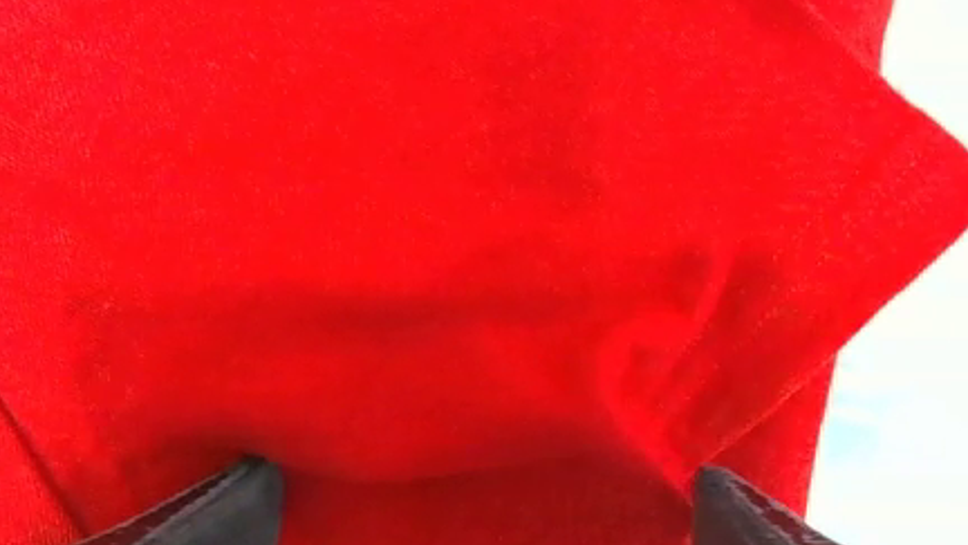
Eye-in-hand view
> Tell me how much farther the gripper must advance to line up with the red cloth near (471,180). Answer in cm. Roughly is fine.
About 3cm along the axis.
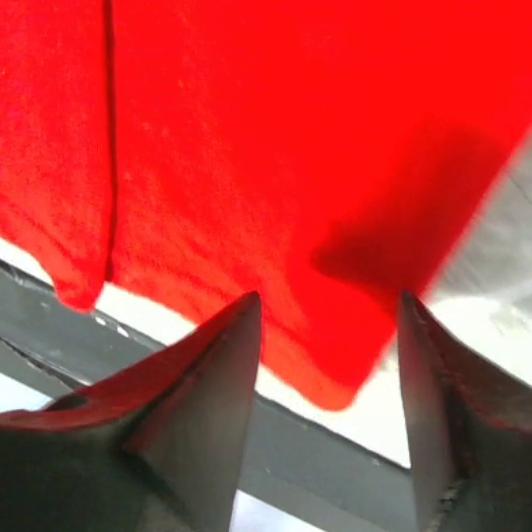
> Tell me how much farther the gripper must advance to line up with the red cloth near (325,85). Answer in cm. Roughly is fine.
About 2cm along the axis.
